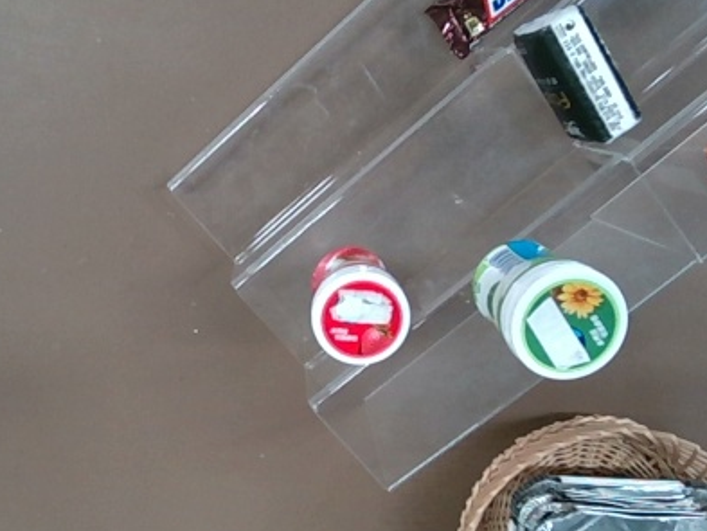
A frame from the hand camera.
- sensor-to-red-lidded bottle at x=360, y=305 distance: 0.38 meters
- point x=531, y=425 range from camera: 0.59 meters
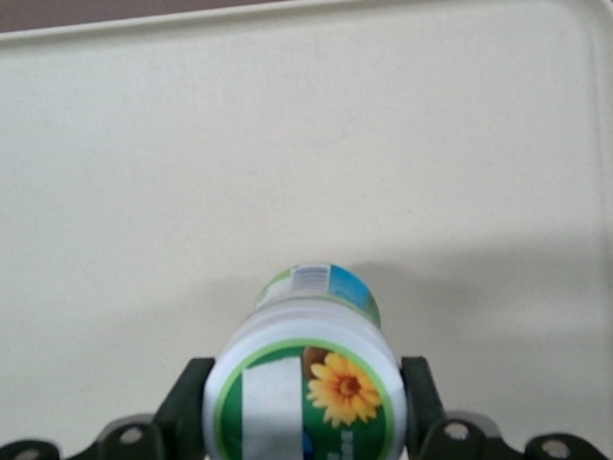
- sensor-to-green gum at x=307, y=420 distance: 0.14 meters
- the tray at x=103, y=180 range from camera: 0.28 meters
